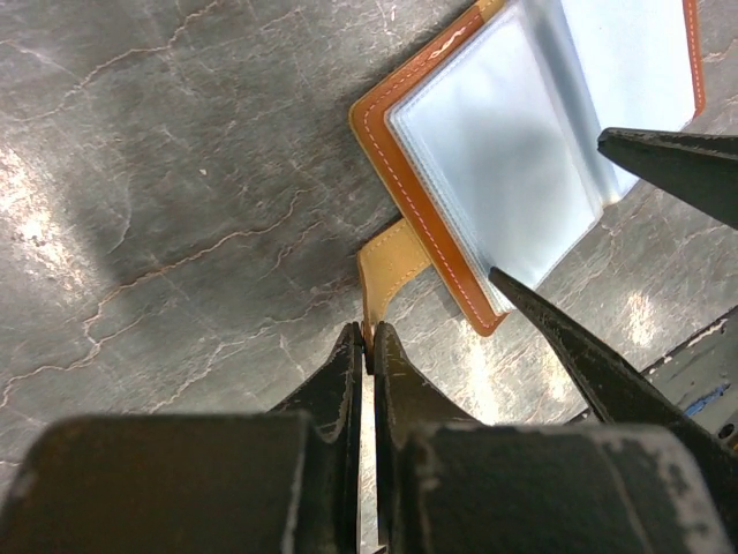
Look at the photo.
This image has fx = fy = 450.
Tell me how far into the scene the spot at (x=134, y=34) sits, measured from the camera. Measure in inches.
4.2 in from the camera.

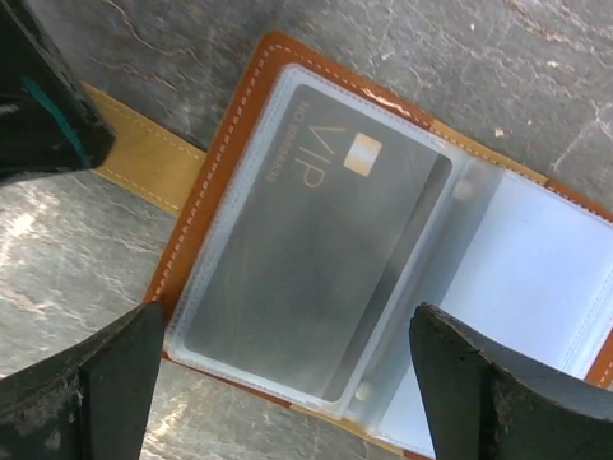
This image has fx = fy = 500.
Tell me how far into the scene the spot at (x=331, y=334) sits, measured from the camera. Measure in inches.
6.4 in from the camera.

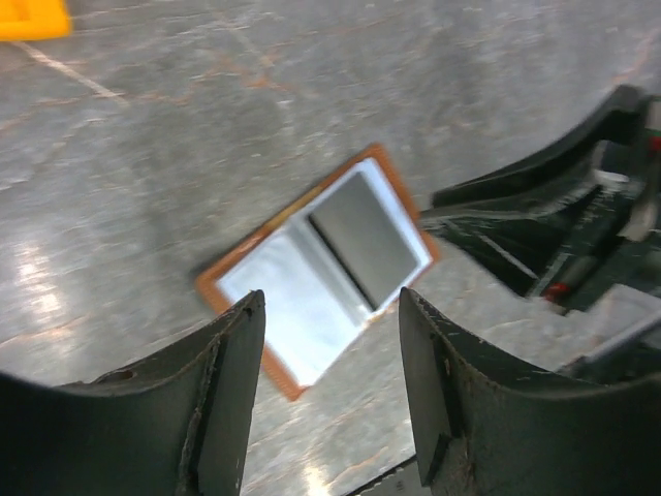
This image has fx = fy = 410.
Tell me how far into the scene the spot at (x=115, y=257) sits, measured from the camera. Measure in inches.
8.7 in from the camera.

